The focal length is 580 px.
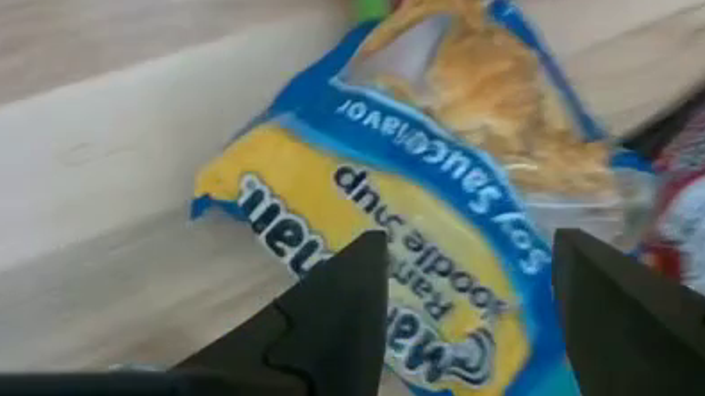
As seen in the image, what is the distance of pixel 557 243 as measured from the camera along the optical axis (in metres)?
0.10

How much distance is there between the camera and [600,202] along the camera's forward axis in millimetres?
172

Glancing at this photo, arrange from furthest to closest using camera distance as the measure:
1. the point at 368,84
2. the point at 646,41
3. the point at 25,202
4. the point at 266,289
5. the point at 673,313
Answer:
the point at 646,41, the point at 266,289, the point at 25,202, the point at 368,84, the point at 673,313

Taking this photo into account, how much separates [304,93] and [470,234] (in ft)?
0.20

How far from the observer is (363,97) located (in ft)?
0.51

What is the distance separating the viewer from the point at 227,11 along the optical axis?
0.18 meters

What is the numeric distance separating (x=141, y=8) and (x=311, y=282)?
5.10 inches

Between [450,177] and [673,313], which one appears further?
[450,177]

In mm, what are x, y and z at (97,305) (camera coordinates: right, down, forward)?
(-75, 32, 186)

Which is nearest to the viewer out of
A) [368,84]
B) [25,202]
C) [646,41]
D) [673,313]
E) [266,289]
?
[673,313]

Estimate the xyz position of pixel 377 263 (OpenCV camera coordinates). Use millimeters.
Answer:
(4, 10, 91)

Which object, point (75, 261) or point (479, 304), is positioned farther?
point (75, 261)

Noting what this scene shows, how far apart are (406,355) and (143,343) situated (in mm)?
82

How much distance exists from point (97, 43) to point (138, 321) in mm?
85

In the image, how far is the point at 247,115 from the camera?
18.9cm

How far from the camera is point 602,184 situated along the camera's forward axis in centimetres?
17.2

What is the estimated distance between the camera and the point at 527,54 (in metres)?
0.17

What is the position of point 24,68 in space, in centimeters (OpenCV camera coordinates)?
(-9.2, -3.7, 17.2)

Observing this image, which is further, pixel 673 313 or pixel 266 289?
pixel 266 289

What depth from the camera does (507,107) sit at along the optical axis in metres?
0.16

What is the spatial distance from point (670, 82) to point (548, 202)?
112 mm

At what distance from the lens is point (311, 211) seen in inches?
6.23

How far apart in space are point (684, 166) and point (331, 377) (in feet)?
0.66
